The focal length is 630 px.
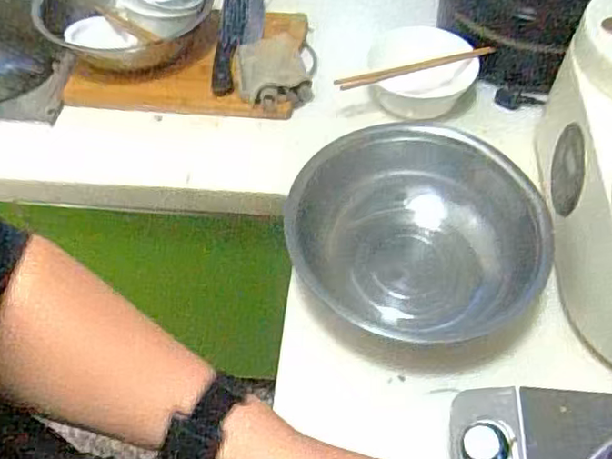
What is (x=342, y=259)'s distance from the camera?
762 millimetres

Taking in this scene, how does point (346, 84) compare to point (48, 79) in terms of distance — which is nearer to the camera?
point (346, 84)

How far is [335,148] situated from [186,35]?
0.347 metres

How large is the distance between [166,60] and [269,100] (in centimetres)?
17.8

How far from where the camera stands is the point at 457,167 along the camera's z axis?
761 mm

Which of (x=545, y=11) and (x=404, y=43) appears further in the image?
(x=404, y=43)

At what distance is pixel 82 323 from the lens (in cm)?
39.0

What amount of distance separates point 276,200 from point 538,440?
1.463 feet

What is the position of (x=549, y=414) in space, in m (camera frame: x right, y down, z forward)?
(0.220, 0.167, 0.563)

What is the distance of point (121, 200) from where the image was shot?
914 millimetres

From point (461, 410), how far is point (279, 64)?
598mm

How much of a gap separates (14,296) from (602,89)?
599mm

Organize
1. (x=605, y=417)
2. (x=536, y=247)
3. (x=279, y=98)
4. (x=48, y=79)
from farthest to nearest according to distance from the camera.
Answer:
(x=48, y=79) → (x=279, y=98) → (x=536, y=247) → (x=605, y=417)

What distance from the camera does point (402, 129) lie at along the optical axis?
0.787 metres

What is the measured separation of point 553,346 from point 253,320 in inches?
20.75

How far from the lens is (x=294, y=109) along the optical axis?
0.949 metres

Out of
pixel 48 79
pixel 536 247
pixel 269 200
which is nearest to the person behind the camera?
pixel 536 247

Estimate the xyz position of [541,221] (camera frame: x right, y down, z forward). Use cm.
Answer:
(25.7, -0.9, 67.5)

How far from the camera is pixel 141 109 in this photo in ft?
3.192

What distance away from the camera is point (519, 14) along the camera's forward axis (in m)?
0.897

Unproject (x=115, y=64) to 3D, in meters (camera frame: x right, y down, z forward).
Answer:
(-0.294, -0.255, 0.972)

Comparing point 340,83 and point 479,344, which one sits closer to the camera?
point 479,344

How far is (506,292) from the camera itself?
67.8 centimetres
